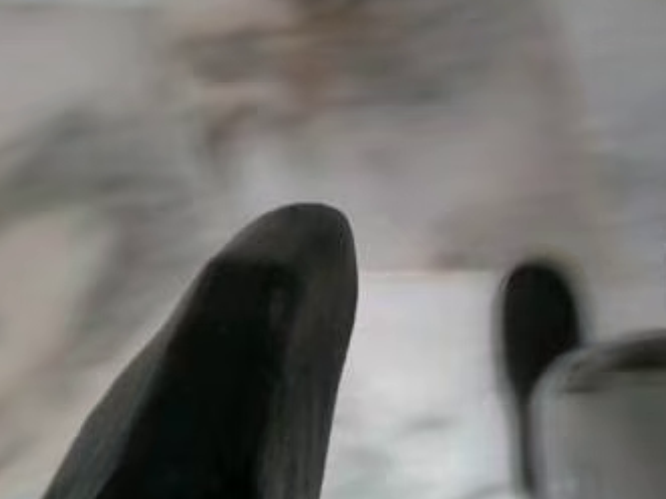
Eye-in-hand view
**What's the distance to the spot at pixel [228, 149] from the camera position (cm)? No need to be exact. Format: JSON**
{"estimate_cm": 74}

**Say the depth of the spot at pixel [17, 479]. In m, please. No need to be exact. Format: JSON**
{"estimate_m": 0.81}

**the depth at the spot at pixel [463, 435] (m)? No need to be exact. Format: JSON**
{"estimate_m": 0.68}

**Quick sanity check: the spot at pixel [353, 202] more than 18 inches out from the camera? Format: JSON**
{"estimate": true}

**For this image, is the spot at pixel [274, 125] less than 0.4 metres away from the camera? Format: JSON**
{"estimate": false}

